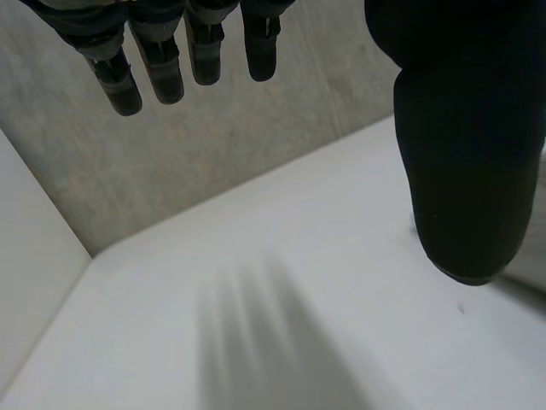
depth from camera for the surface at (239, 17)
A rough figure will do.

602 millimeters

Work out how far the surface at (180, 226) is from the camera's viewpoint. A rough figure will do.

606 millimeters

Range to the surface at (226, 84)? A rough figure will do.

632 millimeters

